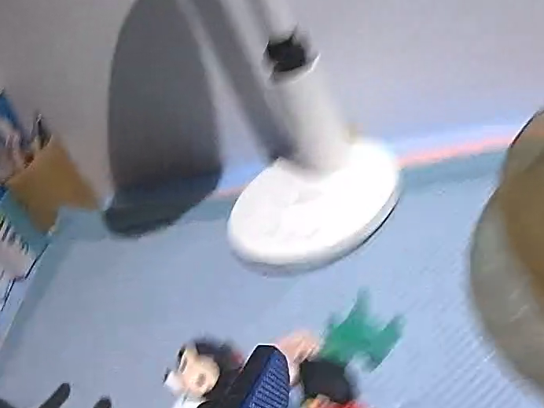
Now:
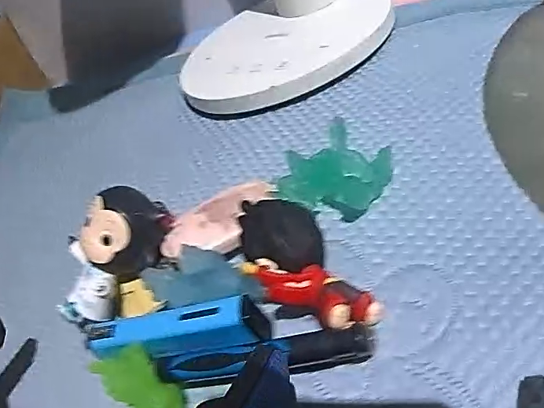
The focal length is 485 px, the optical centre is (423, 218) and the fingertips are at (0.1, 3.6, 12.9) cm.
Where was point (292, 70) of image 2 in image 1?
[322, 238]
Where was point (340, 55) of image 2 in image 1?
[359, 227]
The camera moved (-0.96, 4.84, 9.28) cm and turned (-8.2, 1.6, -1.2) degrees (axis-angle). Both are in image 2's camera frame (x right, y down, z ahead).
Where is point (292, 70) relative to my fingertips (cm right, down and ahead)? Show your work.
In image 1: (322, 238)
Lens distortion: too large to triangulate
Estimated depth ~ 26.6 cm
Right of the camera ~ -7.6 cm
Down from the camera ~ -8.7 cm
Offset = (right, down, depth) - fingertips = (-7.6, -8.7, 26.6) - (0.1, 3.6, 12.9) = (-7.7, -12.3, 13.7) cm
If I closed now, would that point be between the fingertips? no
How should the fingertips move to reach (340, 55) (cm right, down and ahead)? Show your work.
In image 1: (359, 227)
Lens distortion: too large to triangulate
Estimated depth ~ 26.6 cm
Right of the camera ~ -4.8 cm
Down from the camera ~ -9.4 cm
Offset = (right, down, depth) - fingertips = (-4.8, -9.4, 26.6) - (0.1, 3.6, 12.9) = (-4.9, -13.0, 13.7) cm
If I closed now, would that point be between the fingertips? no
